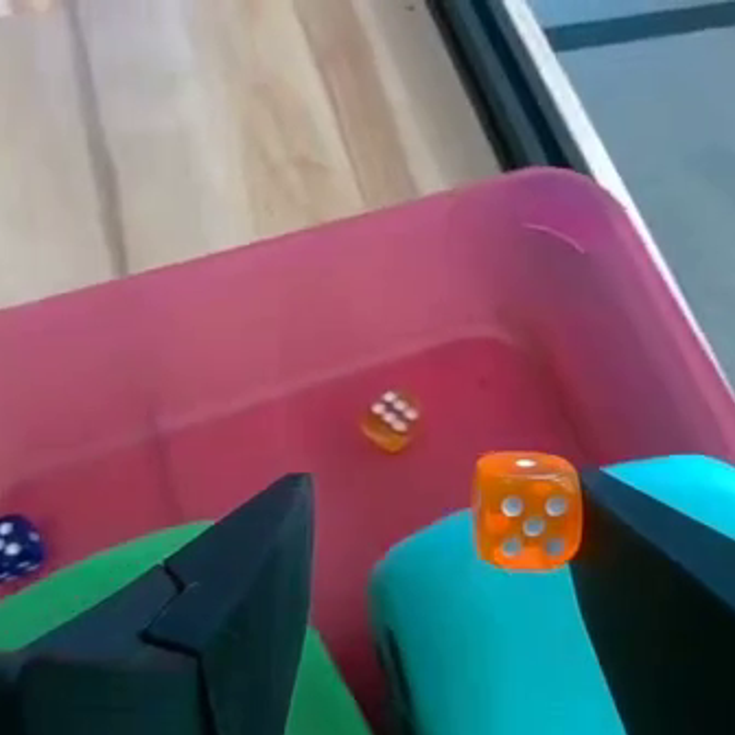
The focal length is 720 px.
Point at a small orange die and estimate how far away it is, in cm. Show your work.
Pixel: (528, 510)
Endpoints: (527, 451), (527, 569)
Size in the image = 569 - 451 = 118 px
True size ≈ 1.7 cm
Depth = focal length * true size / size in the image = 720 * 1.7 / 118 = 10.4 cm
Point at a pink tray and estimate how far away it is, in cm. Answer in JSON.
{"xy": [237, 261], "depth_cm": 16.0}
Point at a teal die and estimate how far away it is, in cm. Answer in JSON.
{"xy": [499, 655], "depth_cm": 11.4}
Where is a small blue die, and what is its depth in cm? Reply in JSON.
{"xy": [7, 545], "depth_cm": 18.3}
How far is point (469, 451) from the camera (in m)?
0.214
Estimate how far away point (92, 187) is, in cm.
24.4
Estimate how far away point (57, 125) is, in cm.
25.4
